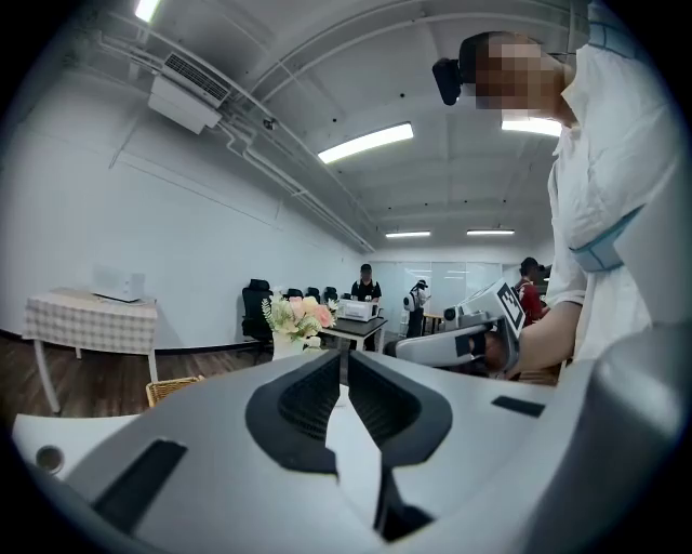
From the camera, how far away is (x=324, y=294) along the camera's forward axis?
4.094 m

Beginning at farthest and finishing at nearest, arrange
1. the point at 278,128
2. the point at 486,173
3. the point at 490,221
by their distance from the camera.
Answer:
the point at 490,221
the point at 486,173
the point at 278,128

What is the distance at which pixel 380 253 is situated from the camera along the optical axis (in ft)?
18.913

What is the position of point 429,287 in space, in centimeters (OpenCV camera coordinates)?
(259.6, 42.1, 478.3)

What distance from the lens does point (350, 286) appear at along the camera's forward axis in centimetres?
530.1

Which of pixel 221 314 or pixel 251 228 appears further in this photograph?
pixel 251 228

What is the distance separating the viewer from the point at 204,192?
1667 millimetres

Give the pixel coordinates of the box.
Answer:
(171, 388)

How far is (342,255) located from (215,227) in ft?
11.073

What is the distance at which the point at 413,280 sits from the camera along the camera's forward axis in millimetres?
5059

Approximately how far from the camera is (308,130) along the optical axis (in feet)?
6.979

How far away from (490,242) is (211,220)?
6.733 m

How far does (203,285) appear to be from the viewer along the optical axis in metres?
1.776

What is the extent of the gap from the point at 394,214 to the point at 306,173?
8.971 feet

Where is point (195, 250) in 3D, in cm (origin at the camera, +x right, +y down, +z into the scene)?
(-196.3, -30.3, 166.1)

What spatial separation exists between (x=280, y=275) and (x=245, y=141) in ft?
7.259

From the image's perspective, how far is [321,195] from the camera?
3490 mm

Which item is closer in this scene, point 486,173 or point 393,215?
point 486,173
